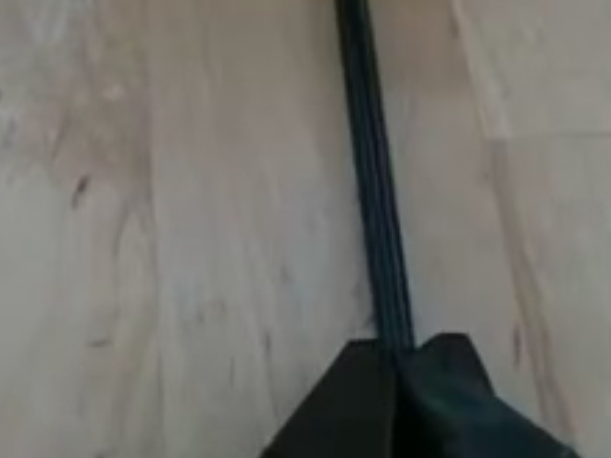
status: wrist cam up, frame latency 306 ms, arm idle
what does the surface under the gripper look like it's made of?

Light-coloured wood.

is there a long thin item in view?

Yes, a long, narrow dark item runs up from the gripper to the top edge.

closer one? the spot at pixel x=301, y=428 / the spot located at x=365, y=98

the spot at pixel x=301, y=428

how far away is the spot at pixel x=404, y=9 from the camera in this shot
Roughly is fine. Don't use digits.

one hundred thirty millimetres

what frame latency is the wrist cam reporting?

The reported frame latency is 306 ms.

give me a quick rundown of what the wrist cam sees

A long, thin, dark item with lines along its length runs from the gripper fingertips up past the top edge of the photo. The dark gripper fingers are at the bottom, and behind everything is a pale wooden surface with visible seams and a few darker marks. The image is a bit blurry.

